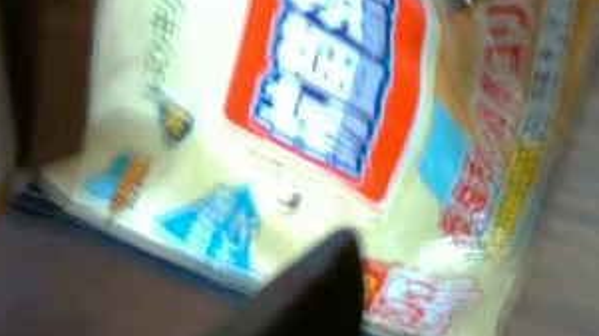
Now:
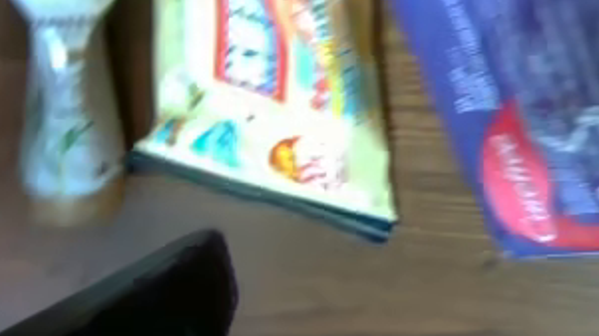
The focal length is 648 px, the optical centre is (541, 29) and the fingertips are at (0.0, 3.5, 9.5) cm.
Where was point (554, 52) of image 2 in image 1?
out of view
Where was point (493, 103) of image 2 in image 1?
out of view
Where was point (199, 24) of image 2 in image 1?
[209, 8]
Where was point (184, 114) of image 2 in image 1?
[148, 151]
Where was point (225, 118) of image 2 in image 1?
[238, 183]
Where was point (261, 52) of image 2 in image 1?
[344, 100]
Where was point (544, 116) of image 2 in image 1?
out of view
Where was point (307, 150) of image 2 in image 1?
[406, 282]
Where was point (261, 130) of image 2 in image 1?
[314, 228]
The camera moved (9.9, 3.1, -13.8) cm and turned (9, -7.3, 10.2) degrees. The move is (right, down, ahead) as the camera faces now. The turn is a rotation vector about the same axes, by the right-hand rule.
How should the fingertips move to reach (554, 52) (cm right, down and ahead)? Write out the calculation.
In image 1: out of view, so can't triangulate
Depth ~ 18.0 cm
Right of the camera = (x - centre x) * depth / focal length = (554 - 541) * 18.0 / 648 = 0.4 cm
Down from the camera = (y - centre y) * depth / focal length = (52 - 29) * 18.0 / 648 = 0.6 cm
From the fingertips = (right, down, depth) - fingertips = (0.4, 0.6, 18.0) - (0.0, 3.5, 9.5) = (0.4, -2.9, 8.5) cm
Between the fingers? no
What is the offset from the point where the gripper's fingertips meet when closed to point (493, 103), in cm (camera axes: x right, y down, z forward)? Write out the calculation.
In image 1: out of view, so can't triangulate
Depth ~ 19.6 cm
Right of the camera = (x - centre x) * depth / focal length = (493 - 541) * 19.6 / 648 = -1.5 cm
Down from the camera = (y - centre y) * depth / focal length = (103 - 29) * 19.6 / 648 = 2.2 cm
From the fingertips = (right, down, depth) - fingertips = (-1.5, 2.2, 19.6) - (0.0, 3.5, 9.5) = (-1.5, -1.3, 10.1) cm
Between the fingers? no
